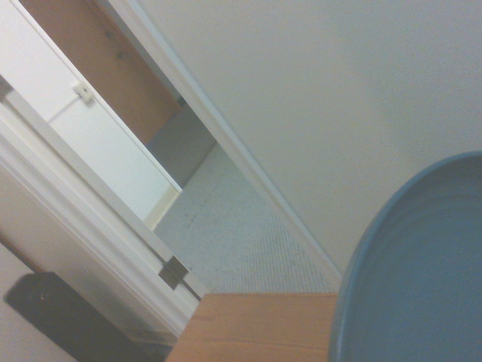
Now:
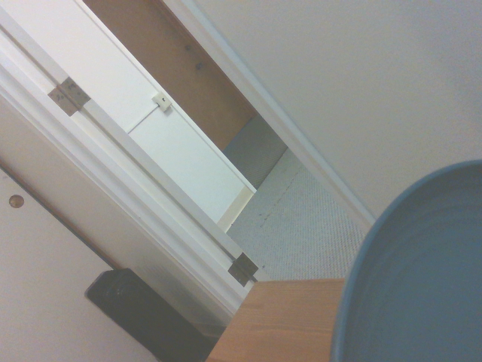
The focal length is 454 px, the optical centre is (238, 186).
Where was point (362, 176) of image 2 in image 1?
[301, 192]
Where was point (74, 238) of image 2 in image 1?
out of view
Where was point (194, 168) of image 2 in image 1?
[119, 166]
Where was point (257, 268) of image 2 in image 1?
[187, 272]
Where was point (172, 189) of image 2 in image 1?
[102, 191]
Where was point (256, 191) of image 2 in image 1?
[182, 190]
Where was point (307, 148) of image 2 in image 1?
[252, 164]
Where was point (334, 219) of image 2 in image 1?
[260, 222]
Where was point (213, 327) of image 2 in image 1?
[140, 332]
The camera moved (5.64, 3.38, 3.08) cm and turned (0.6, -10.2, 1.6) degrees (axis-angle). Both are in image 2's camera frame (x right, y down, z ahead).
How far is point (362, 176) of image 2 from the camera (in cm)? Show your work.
Same point in image 1: (301, 192)
Lens distortion: small
Without the rotation = (301, 192) rotated by (-0.6, 10.2, -1.6) degrees = (387, 194)
Parallax in x = 387 - 362 = 25 px
Pixels from centre = 387 - 238 = 149 px
Depth = (focal length × move right - pixels from centre × move ahead) / parallax = (454 × 5.64 - 149 × 3.08) / 25 = (2560.56 - 458.92) / 25 = 2101.64 / 25 = 84.1 cm
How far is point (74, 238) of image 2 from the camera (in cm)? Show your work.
Same point in image 1: out of view, so can't triangulate
Depth ≈ 197.0 cm
